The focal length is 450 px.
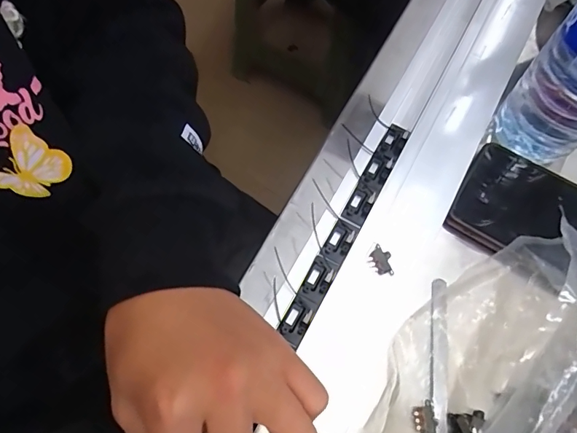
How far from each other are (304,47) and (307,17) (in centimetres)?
8.6

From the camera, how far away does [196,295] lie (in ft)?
0.778

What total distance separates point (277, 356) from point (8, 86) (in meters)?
0.193

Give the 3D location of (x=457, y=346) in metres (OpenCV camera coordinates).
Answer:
(0.117, 0.090, 0.309)

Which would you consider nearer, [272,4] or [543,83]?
[543,83]

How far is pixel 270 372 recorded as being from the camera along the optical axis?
22.6cm

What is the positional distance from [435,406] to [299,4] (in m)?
1.235

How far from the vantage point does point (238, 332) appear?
23.1 cm

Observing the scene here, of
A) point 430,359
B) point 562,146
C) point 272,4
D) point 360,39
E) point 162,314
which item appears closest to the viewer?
point 162,314

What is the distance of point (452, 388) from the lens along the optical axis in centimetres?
29.6

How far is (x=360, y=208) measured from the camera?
0.311 meters

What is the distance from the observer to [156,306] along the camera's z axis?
8.94 inches

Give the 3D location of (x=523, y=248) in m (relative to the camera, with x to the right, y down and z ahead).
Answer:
(0.165, 0.023, 0.314)

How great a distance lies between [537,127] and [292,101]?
107.2 centimetres

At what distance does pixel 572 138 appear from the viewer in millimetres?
327

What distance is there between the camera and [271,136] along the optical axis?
58.57 inches

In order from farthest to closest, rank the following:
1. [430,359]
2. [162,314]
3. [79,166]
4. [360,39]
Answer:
[360,39] → [430,359] → [79,166] → [162,314]

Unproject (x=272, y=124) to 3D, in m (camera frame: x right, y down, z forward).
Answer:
(-0.051, -0.300, 1.458)

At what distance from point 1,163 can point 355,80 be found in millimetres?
1009

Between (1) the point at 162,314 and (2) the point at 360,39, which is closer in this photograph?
(1) the point at 162,314

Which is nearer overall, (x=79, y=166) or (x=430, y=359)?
(x=79, y=166)

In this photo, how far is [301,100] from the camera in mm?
1326

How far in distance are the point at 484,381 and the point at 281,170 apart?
1.259 m
